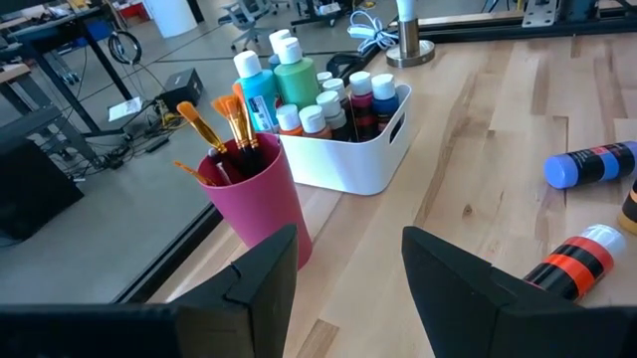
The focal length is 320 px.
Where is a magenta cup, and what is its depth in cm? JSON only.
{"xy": [257, 204], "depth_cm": 25.8}
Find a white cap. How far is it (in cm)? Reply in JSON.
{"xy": [383, 88], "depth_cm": 35.0}
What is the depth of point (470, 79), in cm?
42.7
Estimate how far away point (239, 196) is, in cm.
24.8
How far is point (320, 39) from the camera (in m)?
2.84
